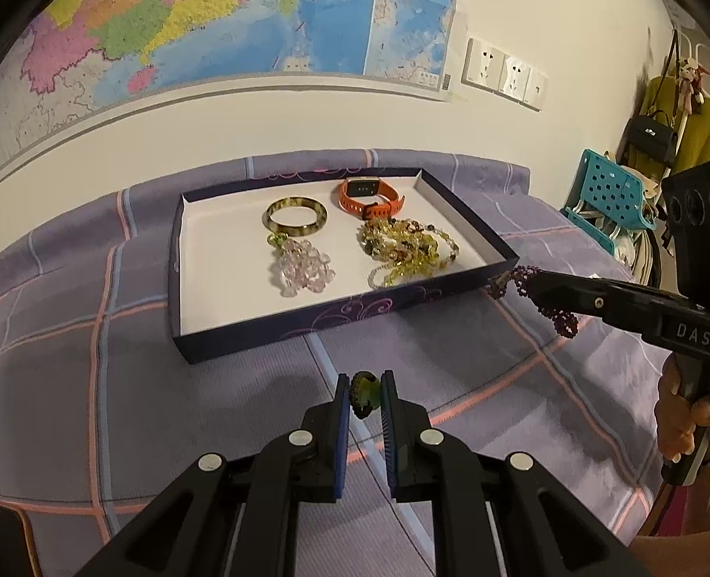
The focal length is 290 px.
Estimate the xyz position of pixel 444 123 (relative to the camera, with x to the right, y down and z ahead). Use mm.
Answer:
(147, -279, 417)

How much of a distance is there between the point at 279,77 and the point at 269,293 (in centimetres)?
27.0

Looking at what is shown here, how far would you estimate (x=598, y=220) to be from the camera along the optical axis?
66.2 centimetres

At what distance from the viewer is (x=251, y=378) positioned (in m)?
0.17

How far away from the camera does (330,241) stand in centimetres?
27.1

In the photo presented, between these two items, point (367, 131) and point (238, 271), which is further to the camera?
point (367, 131)

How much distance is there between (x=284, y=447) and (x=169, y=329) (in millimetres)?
164

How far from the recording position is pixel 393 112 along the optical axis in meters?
0.38

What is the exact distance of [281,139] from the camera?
33.9cm

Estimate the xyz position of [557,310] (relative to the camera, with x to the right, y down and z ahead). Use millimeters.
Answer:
(109, 10, 130)

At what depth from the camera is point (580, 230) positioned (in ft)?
1.37

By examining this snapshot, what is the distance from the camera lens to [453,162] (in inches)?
17.78

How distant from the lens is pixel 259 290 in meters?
0.22

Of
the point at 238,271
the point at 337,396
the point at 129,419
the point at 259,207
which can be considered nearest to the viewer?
the point at 337,396

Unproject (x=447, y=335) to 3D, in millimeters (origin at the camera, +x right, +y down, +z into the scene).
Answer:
(71, 35, 212)

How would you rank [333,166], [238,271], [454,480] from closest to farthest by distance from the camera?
[454,480]
[238,271]
[333,166]

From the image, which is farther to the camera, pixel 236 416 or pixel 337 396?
pixel 236 416

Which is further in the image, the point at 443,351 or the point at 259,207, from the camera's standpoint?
the point at 259,207

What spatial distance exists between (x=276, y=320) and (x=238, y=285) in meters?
0.07

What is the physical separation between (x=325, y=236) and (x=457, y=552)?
0.864ft

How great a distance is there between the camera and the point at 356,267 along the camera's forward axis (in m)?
0.25

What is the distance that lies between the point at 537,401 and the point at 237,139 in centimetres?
41.5

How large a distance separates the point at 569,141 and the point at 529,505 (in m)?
0.88
